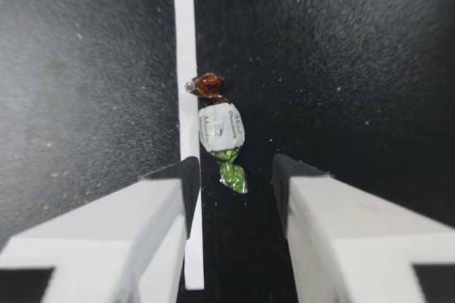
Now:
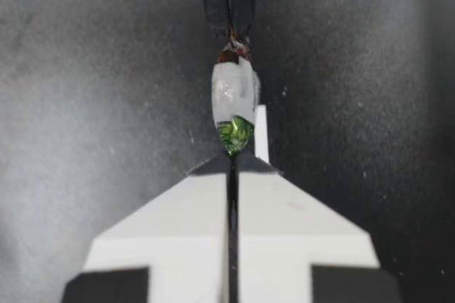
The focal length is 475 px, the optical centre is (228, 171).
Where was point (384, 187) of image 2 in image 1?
[371, 127]
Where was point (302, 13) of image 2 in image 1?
out of view
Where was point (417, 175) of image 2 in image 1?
[419, 109]
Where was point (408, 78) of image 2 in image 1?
out of view
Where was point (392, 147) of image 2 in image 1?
[385, 67]
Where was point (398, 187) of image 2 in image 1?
[391, 126]
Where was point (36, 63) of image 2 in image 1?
out of view
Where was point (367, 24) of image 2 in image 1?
out of view
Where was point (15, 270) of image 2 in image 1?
out of view
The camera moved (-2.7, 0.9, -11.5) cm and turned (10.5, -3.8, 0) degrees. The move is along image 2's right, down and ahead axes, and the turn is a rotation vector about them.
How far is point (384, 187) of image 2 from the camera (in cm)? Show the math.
Match in image 1: (371, 127)
Lens distortion: small
Without the rotation = (371, 127) rotated by (-10.5, 3.8, 0) degrees = (406, 214)
Parallax in y = 214 − 187 = 27 px
Pixels from centre = 214 − 171 = 43 px
Depth = (focal length × move down − pixels from centre × move ahead) / parallax = (475 × 0.9 − 43 × (-11.5)) / 27 = (427.5 − (-494.5)) / 27 = 922 / 27 = 34.1 cm
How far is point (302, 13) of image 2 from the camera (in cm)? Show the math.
Match in image 1: out of view, so can't triangulate
Depth by eye ≈ 36.4 cm
